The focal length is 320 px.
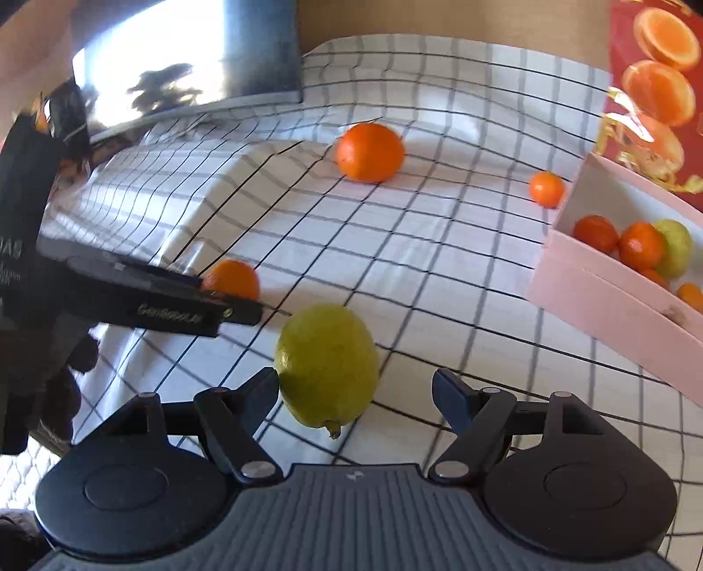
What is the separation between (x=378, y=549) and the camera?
3.7 centimetres

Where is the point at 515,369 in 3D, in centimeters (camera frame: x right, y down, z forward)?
(10.7, 4.9, 19.6)

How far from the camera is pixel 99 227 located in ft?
1.322

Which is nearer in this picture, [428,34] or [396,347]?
[396,347]

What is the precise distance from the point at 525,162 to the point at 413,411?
0.340 m

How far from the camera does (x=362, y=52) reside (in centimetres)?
39.9

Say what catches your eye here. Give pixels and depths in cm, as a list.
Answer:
- lemon [327,366]: 11.9 cm

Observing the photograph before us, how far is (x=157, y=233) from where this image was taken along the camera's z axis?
1.111 feet

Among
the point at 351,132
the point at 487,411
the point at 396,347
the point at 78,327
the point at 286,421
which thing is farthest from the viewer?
the point at 351,132

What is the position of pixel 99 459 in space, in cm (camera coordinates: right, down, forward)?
(-5.2, 3.4, 4.6)

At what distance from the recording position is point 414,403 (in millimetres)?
190

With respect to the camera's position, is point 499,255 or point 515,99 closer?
point 499,255

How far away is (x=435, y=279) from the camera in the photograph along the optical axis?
258mm

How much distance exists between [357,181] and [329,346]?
276mm

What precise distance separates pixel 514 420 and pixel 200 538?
3.15 inches

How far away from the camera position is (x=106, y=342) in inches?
9.24

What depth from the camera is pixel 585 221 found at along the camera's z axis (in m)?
0.241

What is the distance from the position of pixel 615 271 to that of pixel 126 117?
0.873m
